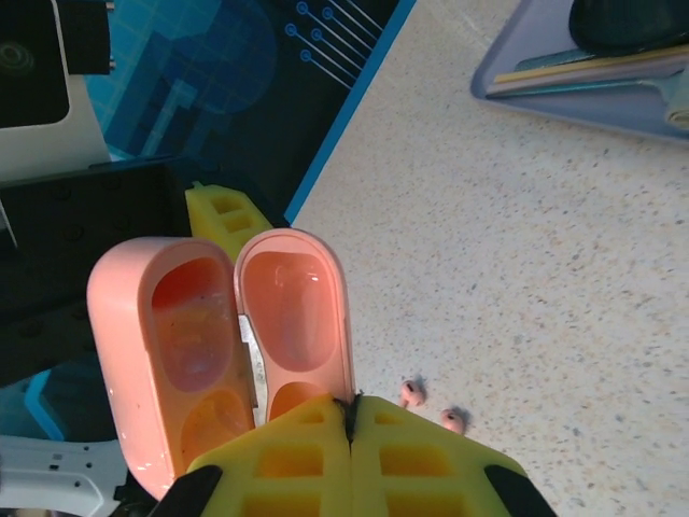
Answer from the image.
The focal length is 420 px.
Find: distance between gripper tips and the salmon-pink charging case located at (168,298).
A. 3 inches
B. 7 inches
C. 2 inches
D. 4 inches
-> C
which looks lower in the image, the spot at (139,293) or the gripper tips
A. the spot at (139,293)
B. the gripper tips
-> B
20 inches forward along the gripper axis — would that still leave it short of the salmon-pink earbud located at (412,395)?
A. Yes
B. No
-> B
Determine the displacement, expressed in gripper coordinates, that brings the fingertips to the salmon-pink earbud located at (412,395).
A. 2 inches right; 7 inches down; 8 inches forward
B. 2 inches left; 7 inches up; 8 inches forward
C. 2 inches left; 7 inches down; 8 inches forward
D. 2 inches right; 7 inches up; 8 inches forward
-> A
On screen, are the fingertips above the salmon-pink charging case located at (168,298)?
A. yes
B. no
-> B
